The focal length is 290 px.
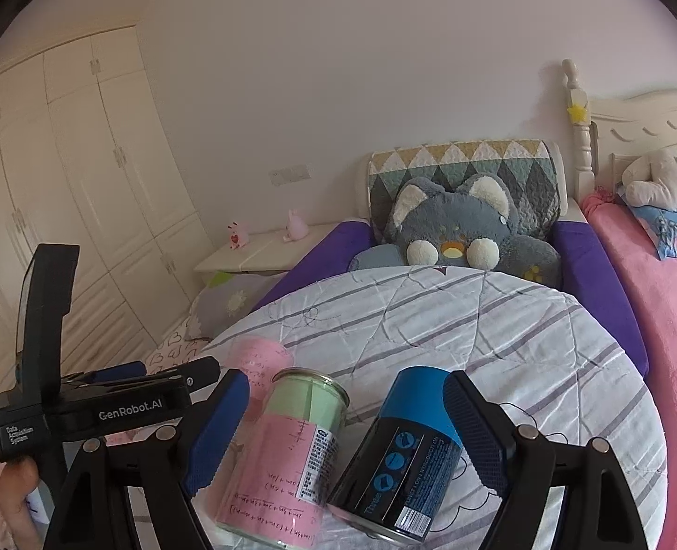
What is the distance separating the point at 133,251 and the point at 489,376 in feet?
6.569

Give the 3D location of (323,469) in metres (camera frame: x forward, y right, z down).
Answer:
(0.157, -0.011, 0.125)

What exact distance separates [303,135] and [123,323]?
1554 millimetres

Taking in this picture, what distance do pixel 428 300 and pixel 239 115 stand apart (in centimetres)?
152.0

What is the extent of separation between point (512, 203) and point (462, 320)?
0.638 meters

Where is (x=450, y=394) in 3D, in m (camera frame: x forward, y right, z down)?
(0.104, 0.046, 0.048)

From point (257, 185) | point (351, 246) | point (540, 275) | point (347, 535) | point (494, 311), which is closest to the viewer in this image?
point (347, 535)

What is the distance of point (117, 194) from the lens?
1420 millimetres

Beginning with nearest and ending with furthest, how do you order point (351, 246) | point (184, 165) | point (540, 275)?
point (540, 275)
point (351, 246)
point (184, 165)

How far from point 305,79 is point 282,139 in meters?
0.339

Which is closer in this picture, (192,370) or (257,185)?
(192,370)

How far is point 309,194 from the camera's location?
56.24 inches

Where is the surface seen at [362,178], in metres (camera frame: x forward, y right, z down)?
(1.058, 0.091, -0.370)

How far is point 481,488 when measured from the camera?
0.458ft

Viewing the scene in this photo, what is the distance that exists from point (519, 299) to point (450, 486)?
0.223 metres

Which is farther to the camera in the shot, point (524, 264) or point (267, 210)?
point (267, 210)

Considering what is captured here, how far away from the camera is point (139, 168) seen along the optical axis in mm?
1538

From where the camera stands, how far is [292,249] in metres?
1.333

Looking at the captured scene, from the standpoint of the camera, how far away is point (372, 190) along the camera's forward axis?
1035 millimetres

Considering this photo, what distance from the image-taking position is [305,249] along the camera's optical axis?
127.1cm

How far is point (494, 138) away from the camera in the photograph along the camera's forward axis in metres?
0.882

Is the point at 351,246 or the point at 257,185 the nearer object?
the point at 351,246

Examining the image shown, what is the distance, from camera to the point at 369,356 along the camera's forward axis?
291mm
